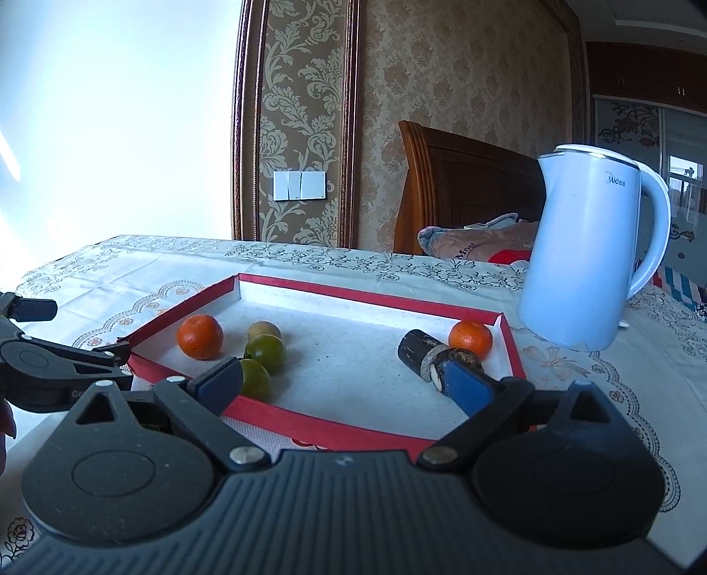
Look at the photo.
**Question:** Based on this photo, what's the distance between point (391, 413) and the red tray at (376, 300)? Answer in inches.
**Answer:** 5.9 inches

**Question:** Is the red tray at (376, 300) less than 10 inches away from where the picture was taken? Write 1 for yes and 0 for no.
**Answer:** 0

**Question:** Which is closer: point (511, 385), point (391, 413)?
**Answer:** point (511, 385)

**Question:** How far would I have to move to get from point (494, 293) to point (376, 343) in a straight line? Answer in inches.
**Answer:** 9.6 inches

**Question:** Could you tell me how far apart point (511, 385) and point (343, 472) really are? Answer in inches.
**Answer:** 2.3 inches

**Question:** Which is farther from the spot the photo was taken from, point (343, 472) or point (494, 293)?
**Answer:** point (494, 293)

